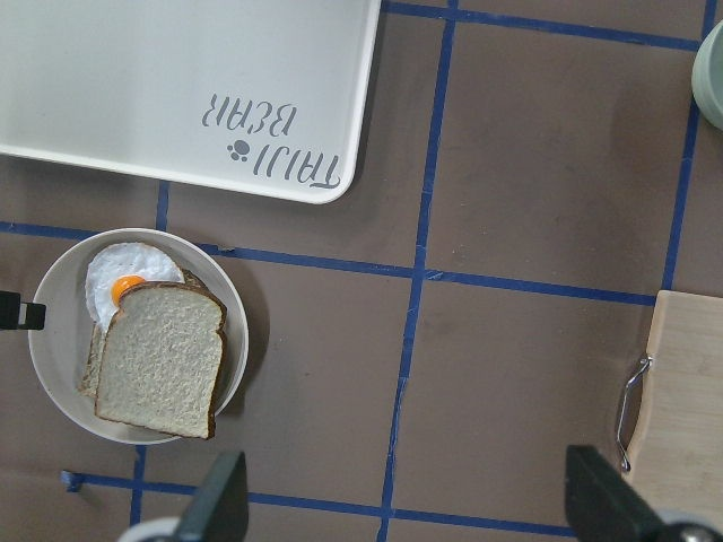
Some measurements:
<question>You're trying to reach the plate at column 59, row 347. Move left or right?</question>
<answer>My answer: left.</answer>
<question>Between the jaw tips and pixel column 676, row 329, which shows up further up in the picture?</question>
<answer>Pixel column 676, row 329 is further up in the picture.</answer>
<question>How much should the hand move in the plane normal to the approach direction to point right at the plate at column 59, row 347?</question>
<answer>Go 0.296 metres to the left and 0.049 metres down.</answer>
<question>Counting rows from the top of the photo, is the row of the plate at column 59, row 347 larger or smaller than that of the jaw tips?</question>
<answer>The row number is smaller for the plate at column 59, row 347.</answer>
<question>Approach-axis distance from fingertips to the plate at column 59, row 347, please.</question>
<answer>Still 0.322 metres.</answer>
